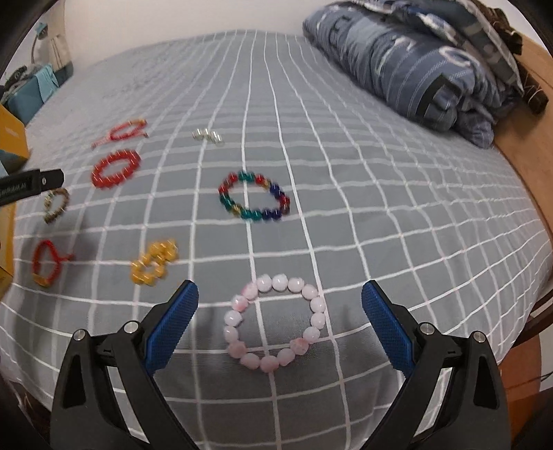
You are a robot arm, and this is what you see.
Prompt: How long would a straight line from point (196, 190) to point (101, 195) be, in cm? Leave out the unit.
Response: 12.4

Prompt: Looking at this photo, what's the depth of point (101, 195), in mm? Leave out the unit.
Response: 176

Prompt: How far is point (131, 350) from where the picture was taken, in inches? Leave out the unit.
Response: 2.0

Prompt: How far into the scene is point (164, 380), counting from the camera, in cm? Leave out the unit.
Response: 9.7

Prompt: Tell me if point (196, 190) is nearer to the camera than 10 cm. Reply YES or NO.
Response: NO

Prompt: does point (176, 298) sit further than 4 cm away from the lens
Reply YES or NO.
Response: YES

